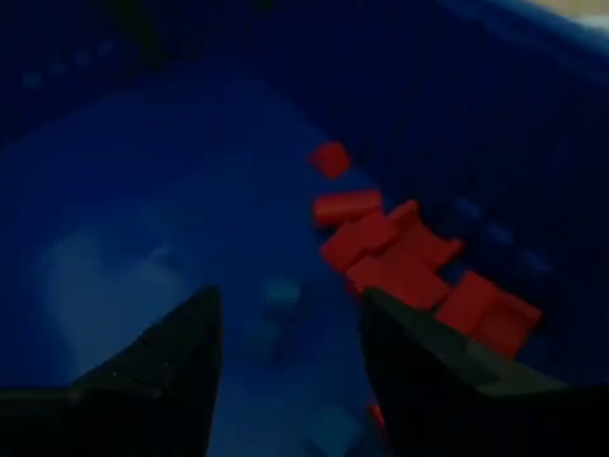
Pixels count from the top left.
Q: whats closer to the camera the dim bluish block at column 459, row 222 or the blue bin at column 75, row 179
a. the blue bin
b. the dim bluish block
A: b
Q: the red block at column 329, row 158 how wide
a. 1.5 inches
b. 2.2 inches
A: a
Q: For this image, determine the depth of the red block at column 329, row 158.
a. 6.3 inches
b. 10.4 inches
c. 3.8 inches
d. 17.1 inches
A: d
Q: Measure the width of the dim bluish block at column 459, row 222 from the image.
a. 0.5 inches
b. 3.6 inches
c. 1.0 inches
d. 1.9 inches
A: c
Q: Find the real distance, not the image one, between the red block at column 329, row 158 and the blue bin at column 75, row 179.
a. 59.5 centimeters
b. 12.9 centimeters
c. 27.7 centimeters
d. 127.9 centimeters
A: c
